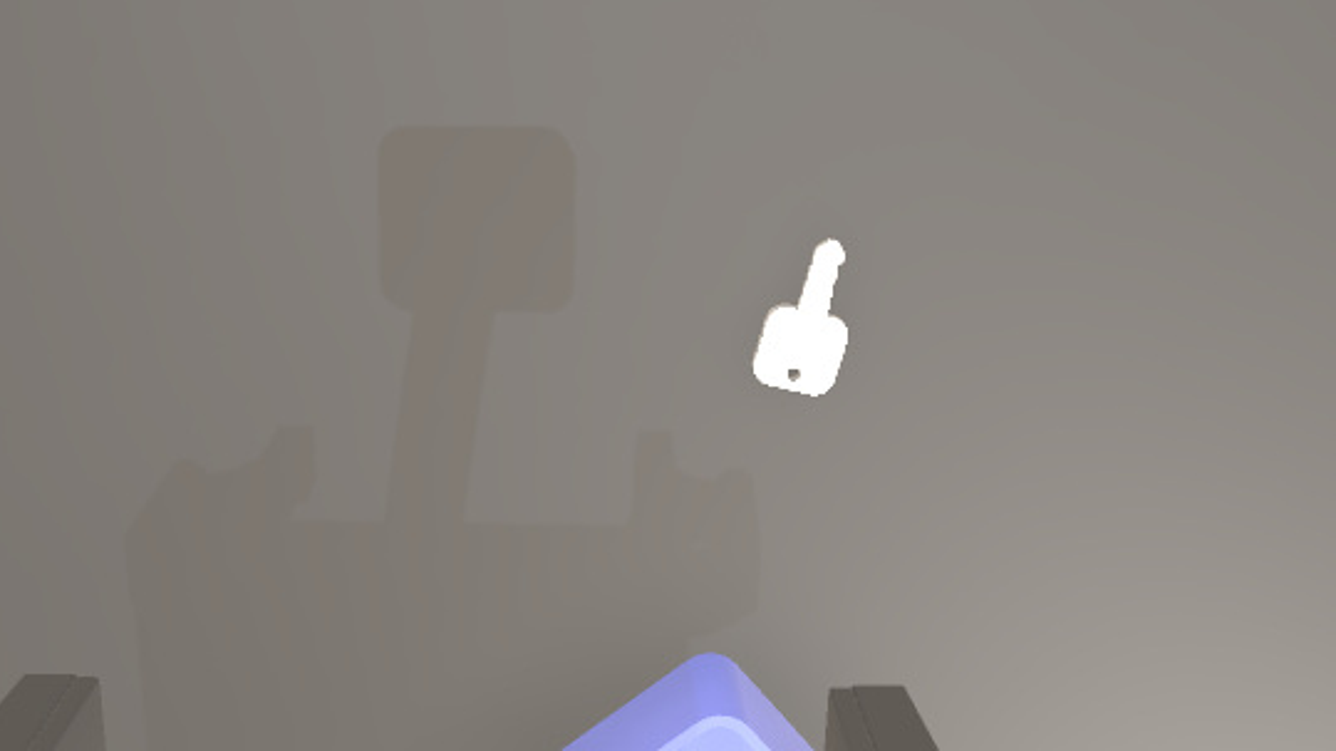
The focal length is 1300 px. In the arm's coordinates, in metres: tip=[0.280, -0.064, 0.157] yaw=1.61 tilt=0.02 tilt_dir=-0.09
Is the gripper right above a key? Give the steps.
Key: at (804, 330)
Going straight down, the gripper lands at: (538, 222)
Gap right in the image ≈ 0.072 m
Gap up in the image ≈ -0.028 m
Image right, in the arm's axes = (cos(yaw), sin(yaw)) = (cos(1.61), sin(1.61)) = (-0.039, 0.999)
Image up, in the arm's axes = (-sin(yaw), cos(yaw)) = (-0.999, -0.039)
Move = gap right × image right + gap up × image up = 0.072 × (-0.039, 0.999) + (-0.028) × (-0.999, -0.039) = (0.025, 0.073) m
Goal = tip + move = (0.280, -0.064) + (0.025, 0.073) = (0.305, 0.009) m
Distance to move = √(0.025² + 0.073²) = 0.077 m
Lined up (within 0.02 m)? 0.077 ≥ 0.02, so no
